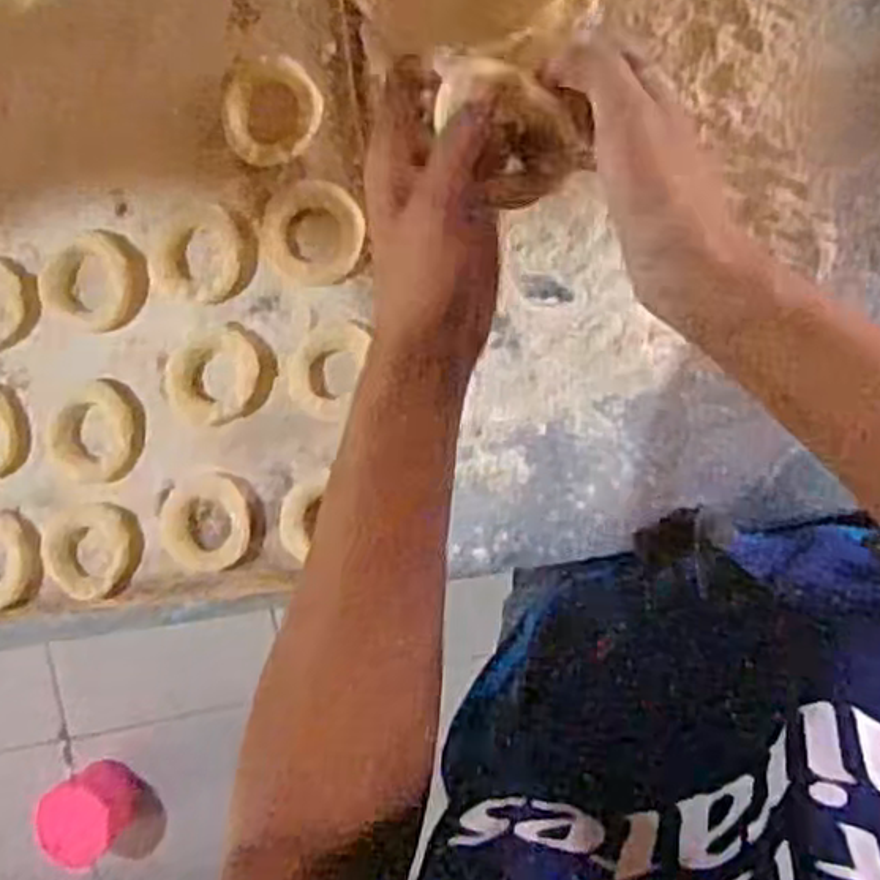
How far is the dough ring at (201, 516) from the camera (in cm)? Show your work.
Opposite edges: (208, 471), (208, 574)
Real size ≈ 6.9 cm
Size in the image = 574 - 471 = 103 px
Focal length ≈ 1040 px
Depth = focal length * real size / size in the image = 1040 * 6.9 / 103 = 69.7 cm
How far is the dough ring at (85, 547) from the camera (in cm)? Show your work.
Opposite edges: (40, 548), (142, 547)
Real size ≈ 6.9 cm
Size in the image = sqrt((142 - 40)^2 + (548 - 547)^2) = 102 px
Depth = focal length * real size / size in the image = 1040 * 6.9 / 102 = 70.4 cm
